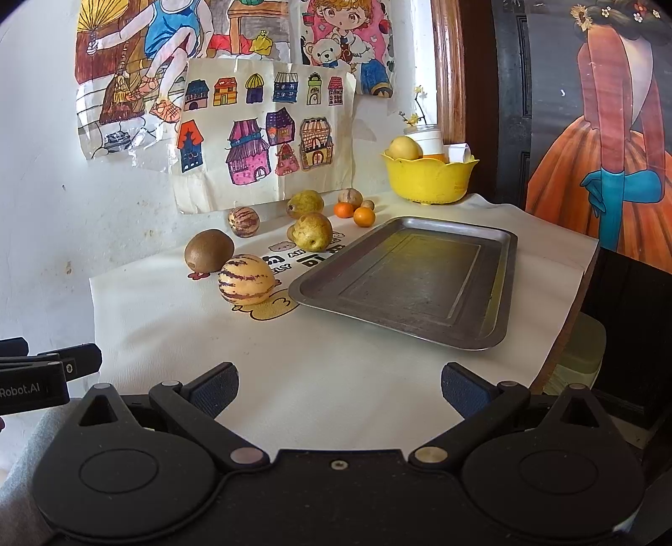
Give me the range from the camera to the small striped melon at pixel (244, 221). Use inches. 18.3 inches.
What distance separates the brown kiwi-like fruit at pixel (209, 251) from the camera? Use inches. The brown kiwi-like fruit at pixel (209, 251) sits about 14.1 inches away.
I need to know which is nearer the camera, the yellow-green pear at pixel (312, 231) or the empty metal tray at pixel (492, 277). The empty metal tray is nearer.
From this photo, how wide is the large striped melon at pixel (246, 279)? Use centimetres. Close to 5.2 centimetres.
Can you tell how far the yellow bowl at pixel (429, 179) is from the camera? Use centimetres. Around 56.6 centimetres.
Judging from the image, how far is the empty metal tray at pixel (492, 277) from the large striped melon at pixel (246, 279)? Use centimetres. approx 26.6 centimetres
